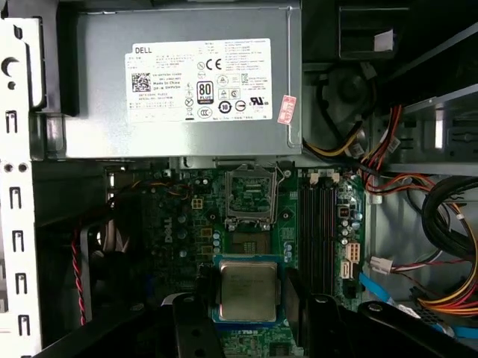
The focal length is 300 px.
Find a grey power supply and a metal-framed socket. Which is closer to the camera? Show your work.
Grey power supply: at (187, 83), depth ≈ 15.7 cm
Metal-framed socket: at (252, 195), depth ≈ 30.2 cm
Depths: 15.7 < 30.2
Closer to the camera: grey power supply
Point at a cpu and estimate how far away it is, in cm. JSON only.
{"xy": [248, 290], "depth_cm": 15.6}
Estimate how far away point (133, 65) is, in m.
0.157
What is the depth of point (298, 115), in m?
0.158
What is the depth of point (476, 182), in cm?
21.8
